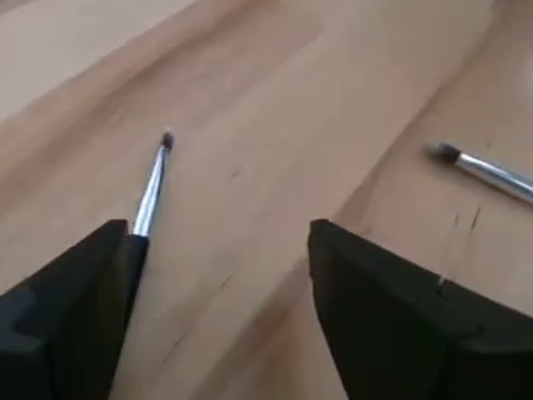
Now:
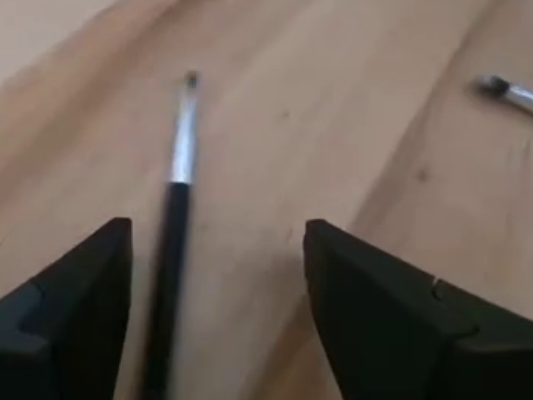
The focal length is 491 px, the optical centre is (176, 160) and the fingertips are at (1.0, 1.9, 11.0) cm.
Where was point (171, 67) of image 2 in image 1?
[138, 125]
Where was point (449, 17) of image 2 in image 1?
[410, 86]
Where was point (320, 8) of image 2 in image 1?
[285, 75]
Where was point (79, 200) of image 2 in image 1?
[35, 241]
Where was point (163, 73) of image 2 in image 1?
[130, 130]
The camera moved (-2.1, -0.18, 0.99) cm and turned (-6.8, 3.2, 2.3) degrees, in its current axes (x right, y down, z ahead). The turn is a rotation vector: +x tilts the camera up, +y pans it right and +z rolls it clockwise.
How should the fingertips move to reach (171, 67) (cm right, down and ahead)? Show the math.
Same point in image 1: (138, 125)
Lens distortion: small
Without the rotation = (138, 125) rotated by (6.8, -3.2, -2.3) degrees = (107, 67)
Parallax in x = 107 - 171 = -64 px
Pixels from centre = 107 - 176 = -69 px
Depth = (focal length * move right - pixels from centre * move ahead) / parallax = (491 * (-2.1) - (-69) * 0.99) / (-64) = (-1031.1 - (-68.31)) / (-64) = -962.79 / (-64) = 15.0 cm
Right of the camera = (x - centre x) * depth / focal length = (171 - 176) * 15.0 / 491 = -0.2 cm
Down from the camera = (y - centre y) * depth / focal length = (67 - 160) * 15.0 / 491 = -2.8 cm
Offset = (right, down, depth) - fingertips = (-0.2, -2.8, 15.0) - (1.0, 1.9, 11.0) = (-1.2, -4.7, 4.0) cm
Between the fingers? no
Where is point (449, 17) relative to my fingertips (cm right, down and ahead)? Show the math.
Same point in image 1: (410, 86)
Lens distortion: small
Without the rotation = (410, 86) rotated by (6.8, -3.2, -2.3) degrees = (378, 19)
Parallax in x = 378 - 449 = -71 px
Pixels from centre = 378 - 176 = 202 px
Depth = (focal length * move right - pixels from centre * move ahead) / parallax = (491 * (-2.1) - 202 * 0.99) / (-71) = (-1031.1 - 199.98) / (-71) = -1231.08 / (-71) = 17.3 cm
Right of the camera = (x - centre x) * depth / focal length = (449 - 176) * 17.3 / 491 = 9.6 cm
Down from the camera = (y - centre y) * depth / focal length = (17 - 160) * 17.3 / 491 = -5.0 cm
Offset = (right, down, depth) - fingertips = (9.6, -5.0, 17.3) - (1.0, 1.9, 11.0) = (8.6, -6.9, 6.3) cm
Between the fingers? no
